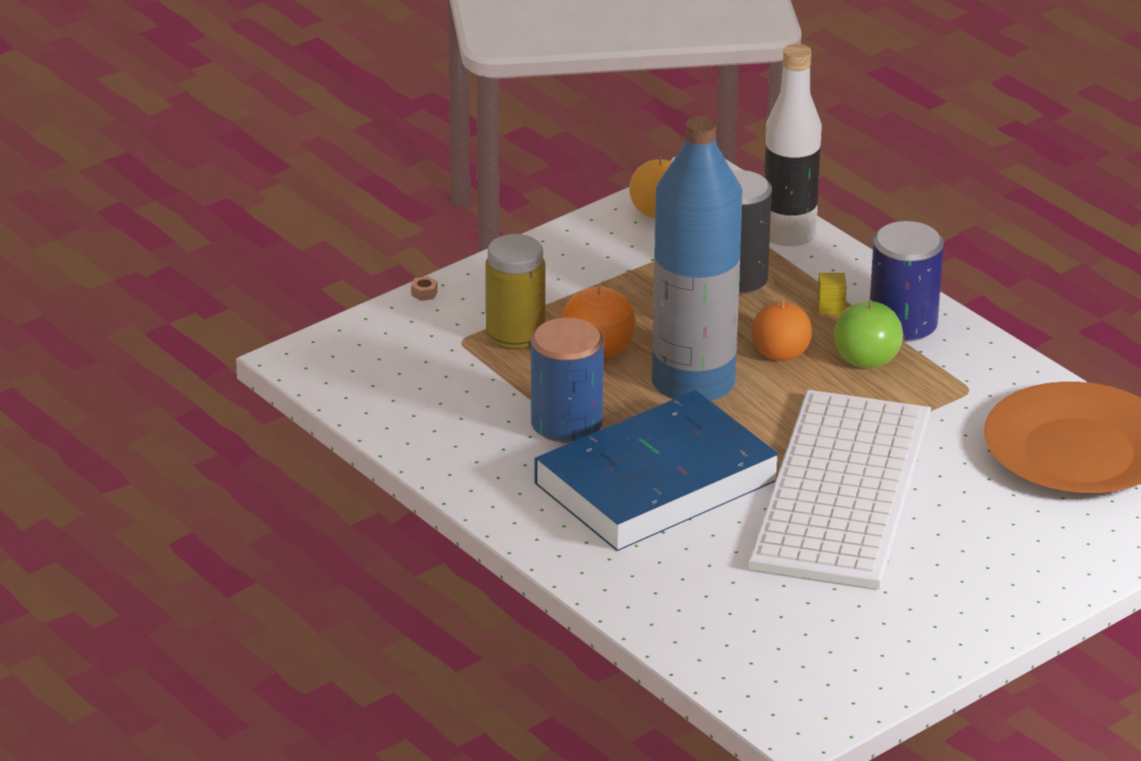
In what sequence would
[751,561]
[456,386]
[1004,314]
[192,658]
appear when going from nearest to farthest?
[751,561] → [456,386] → [192,658] → [1004,314]

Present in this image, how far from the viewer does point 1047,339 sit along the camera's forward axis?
5.33 metres

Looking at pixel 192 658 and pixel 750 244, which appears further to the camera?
pixel 192 658

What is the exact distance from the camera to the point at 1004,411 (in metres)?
4.05

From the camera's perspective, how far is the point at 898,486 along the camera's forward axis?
3.95 metres

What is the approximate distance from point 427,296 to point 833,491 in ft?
1.82

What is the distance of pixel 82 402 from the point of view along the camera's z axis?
17.032 feet

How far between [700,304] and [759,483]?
0.20m

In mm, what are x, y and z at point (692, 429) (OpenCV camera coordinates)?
(123, 50, 3997)

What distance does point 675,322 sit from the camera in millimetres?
4044

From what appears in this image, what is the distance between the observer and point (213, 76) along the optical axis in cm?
588.9

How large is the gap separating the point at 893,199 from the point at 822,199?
0.333ft

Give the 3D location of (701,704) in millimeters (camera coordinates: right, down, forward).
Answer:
(122, 303, 3691)

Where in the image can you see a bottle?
(793,153)

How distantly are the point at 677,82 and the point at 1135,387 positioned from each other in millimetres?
986

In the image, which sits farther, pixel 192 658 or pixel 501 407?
pixel 192 658

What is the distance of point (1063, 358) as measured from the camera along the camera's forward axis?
17.353 feet

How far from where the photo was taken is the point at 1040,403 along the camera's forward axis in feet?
13.37
